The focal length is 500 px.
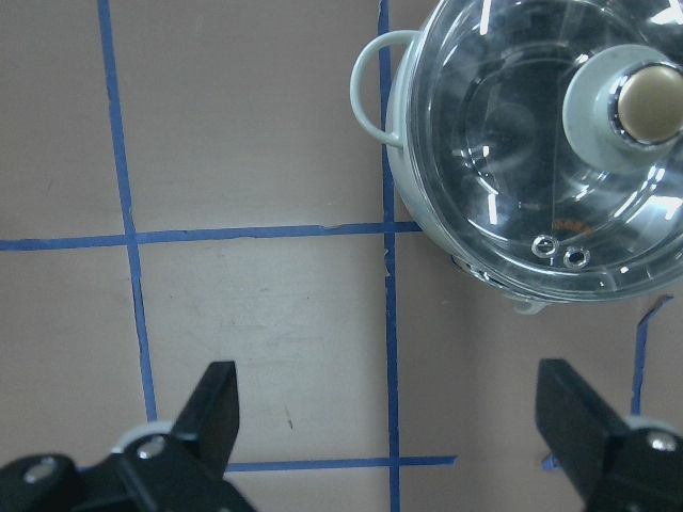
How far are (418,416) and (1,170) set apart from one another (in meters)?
0.446

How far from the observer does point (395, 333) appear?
0.471 meters

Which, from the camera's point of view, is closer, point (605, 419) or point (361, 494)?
point (605, 419)

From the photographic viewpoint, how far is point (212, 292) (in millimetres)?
465

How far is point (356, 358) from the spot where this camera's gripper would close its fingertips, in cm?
32.3

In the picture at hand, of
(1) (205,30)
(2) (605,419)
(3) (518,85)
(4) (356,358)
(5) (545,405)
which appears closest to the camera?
(2) (605,419)

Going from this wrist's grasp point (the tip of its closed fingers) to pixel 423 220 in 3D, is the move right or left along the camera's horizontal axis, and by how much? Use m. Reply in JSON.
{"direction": "right", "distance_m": 0.042}

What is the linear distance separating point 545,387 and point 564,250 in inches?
9.46

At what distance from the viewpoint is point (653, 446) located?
0.098 metres

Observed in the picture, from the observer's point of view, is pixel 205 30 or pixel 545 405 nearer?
pixel 545 405

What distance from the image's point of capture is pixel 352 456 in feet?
1.620

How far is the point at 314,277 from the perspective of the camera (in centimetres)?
46.2

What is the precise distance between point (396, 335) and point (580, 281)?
0.188 meters

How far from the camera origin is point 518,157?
0.385 metres

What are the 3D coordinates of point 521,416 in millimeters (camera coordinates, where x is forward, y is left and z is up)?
(486, -167, -158)

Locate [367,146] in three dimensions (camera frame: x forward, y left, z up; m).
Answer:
(0.441, -0.015, 0.095)

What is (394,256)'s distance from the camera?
0.458m

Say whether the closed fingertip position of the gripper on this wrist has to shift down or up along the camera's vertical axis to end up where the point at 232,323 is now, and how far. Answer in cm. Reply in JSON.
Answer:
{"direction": "down", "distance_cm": 2.7}

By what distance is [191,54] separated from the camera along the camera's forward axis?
428mm

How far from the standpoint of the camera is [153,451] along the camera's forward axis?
9.8 centimetres

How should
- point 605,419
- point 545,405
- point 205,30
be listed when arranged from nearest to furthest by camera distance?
point 605,419 < point 545,405 < point 205,30

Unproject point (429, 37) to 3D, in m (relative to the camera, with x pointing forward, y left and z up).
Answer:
(0.296, -0.047, 0.128)

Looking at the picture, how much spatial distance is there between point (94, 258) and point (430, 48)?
0.350 metres

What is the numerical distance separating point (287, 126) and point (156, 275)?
18.3 cm

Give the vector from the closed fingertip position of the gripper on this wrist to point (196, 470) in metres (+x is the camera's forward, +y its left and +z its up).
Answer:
(-0.066, 0.040, -0.002)

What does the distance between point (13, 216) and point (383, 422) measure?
39.5cm

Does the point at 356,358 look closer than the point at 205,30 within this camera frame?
No
